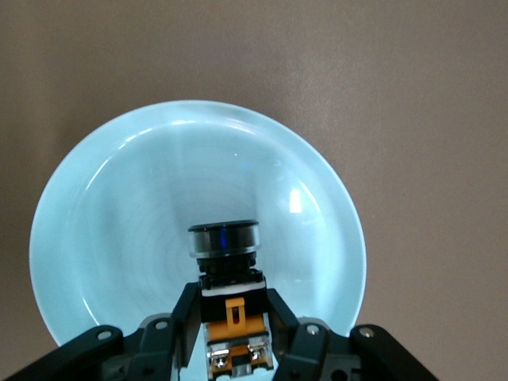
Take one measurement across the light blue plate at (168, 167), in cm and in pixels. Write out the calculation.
Physical size ≈ 17.6 cm
Edges: (33, 225), (356, 214)
Apparent size = √((356 - 33)² + (225 - 214)²) = 323 px
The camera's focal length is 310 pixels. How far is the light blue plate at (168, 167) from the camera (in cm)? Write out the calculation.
Distance = focal length · physical size / apparent size = 310 · 17.6 / 323 = 16.9 cm
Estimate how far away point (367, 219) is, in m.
0.183
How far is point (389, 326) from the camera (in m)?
0.194
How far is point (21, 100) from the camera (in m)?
0.171
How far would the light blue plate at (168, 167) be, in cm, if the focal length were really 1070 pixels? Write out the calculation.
Distance = focal length · physical size / apparent size = 1070 · 17.6 / 323 = 58.3 cm
